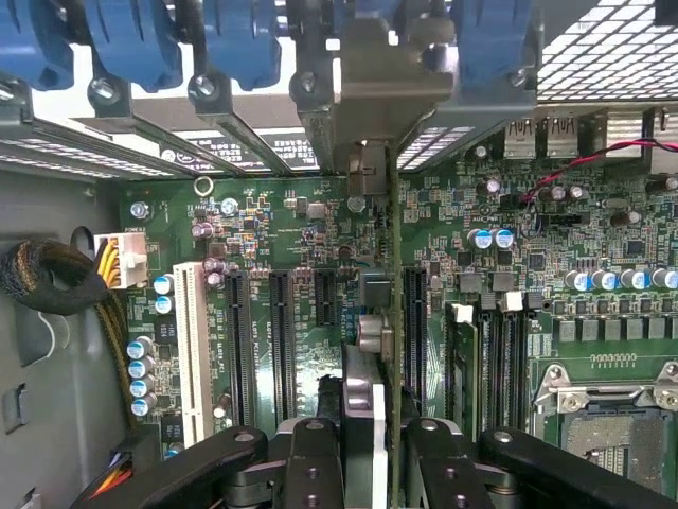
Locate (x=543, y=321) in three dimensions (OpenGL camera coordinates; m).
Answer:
(0.097, -0.029, -0.195)

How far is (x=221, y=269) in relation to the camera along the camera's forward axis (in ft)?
0.626

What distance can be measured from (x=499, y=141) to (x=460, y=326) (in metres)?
0.080

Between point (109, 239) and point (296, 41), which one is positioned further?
point (109, 239)

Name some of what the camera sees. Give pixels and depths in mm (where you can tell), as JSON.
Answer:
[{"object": "motherboard", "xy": [307, 233], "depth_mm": 192}, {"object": "CPU socket", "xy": [609, 408], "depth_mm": 196}, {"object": "gpu", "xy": [391, 350]}]

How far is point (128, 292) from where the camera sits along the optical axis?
0.637 ft

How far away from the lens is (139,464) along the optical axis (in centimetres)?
18.3

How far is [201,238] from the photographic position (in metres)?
0.189

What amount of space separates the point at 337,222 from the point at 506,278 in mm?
81

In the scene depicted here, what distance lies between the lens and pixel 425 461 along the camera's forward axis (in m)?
0.087

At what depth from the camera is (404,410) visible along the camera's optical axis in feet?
0.390

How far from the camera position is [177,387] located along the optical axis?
198 mm

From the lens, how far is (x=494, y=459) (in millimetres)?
94

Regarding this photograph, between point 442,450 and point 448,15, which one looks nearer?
point 448,15

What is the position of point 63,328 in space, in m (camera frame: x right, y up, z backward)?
(-0.104, -0.026, -0.156)

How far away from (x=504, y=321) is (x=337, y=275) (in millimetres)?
79

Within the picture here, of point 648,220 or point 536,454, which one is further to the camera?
point 648,220

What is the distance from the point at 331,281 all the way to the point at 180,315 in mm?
68
